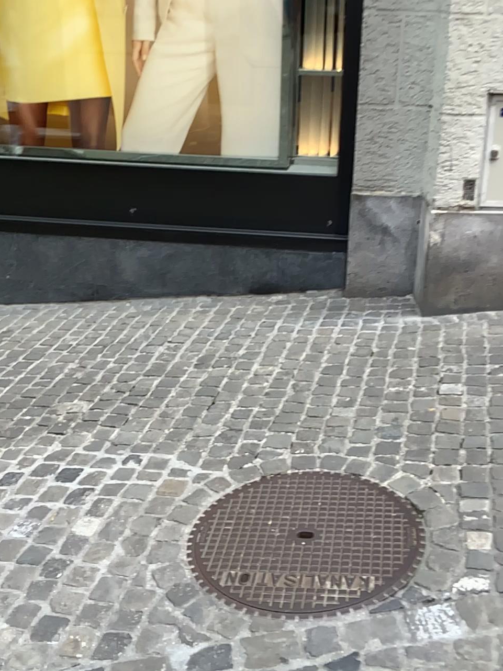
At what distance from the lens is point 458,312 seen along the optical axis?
4.16 meters

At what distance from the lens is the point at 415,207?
14.0 feet

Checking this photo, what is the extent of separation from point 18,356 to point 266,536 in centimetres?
205

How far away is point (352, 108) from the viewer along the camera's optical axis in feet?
14.0

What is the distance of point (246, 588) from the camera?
94.0 inches

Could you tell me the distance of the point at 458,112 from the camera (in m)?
3.79

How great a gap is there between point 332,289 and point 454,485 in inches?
78.3

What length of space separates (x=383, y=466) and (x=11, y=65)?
3.12m

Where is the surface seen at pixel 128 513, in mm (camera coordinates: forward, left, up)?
(2798, 407, -590)

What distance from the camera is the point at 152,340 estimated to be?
4221mm

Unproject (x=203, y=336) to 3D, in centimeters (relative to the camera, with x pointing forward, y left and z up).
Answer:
(421, 24, 0)

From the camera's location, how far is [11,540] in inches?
107

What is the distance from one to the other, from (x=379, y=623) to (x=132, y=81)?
3290mm

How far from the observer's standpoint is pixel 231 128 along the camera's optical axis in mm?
4518

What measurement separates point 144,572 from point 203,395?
3.89 ft

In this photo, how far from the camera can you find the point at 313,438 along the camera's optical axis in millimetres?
3154

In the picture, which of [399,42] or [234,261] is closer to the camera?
[399,42]

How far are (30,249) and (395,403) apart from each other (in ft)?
8.19

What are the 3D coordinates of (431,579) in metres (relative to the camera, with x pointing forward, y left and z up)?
(2.35, -0.50, -0.69)
